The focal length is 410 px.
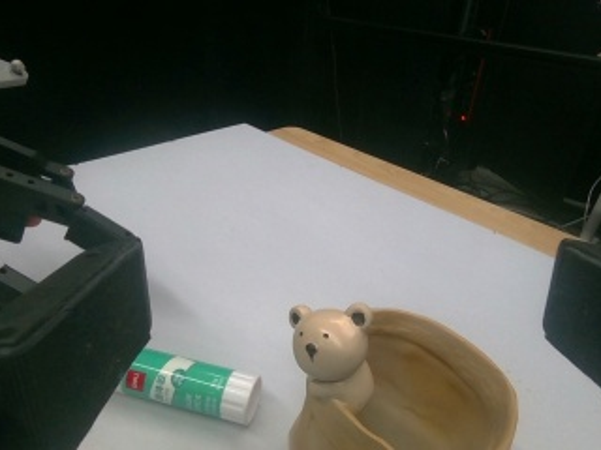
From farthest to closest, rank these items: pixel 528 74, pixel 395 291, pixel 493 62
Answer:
pixel 493 62 > pixel 528 74 > pixel 395 291

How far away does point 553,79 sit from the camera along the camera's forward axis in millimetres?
1563

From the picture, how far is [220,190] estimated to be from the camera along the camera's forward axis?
43.9cm

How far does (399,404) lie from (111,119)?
40.52 inches

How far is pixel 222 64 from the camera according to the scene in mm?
1195

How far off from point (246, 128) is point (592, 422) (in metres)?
0.52

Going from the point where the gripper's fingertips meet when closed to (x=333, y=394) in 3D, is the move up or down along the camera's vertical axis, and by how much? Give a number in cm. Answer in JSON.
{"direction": "down", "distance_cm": 5.2}

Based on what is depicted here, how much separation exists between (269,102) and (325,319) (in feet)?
4.32

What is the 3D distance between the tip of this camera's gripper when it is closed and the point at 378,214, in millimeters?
312

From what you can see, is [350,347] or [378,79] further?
[378,79]

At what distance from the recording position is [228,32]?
46.03 inches

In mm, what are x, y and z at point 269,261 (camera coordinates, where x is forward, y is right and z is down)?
(340, -26, 31)

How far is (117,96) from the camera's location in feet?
3.30

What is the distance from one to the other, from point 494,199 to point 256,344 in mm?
1880

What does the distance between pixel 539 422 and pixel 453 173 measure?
1969mm

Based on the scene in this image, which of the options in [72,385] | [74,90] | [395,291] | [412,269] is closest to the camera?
[72,385]

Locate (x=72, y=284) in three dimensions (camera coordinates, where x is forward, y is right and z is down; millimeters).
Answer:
(67, -38, 10)

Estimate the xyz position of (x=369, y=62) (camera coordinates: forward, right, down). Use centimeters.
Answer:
(142.1, 24.0, -56.7)

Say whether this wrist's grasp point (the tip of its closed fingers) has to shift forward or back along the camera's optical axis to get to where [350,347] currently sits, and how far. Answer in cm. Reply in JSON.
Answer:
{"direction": "forward", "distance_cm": 2.7}

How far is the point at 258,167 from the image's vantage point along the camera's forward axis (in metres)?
0.49

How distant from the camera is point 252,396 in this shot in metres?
0.21

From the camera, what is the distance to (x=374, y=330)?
0.19 metres

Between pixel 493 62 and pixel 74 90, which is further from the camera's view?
pixel 493 62

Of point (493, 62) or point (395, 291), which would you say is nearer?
point (395, 291)

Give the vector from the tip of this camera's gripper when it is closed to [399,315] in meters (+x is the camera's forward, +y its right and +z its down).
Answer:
(0.072, 0.036, 0.033)

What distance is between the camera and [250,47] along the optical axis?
4.075 feet

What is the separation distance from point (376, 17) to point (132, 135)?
85.7cm
